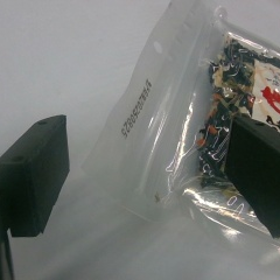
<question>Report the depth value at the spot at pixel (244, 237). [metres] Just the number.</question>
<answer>0.123</answer>
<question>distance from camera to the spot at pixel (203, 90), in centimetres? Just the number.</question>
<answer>17.8</answer>
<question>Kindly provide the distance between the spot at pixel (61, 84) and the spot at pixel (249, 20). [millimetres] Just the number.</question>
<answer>226</answer>
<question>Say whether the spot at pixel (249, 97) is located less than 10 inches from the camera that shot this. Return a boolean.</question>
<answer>True</answer>
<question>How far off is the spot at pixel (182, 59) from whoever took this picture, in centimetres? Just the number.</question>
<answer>19.5</answer>
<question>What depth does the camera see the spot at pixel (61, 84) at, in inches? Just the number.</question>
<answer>5.7</answer>
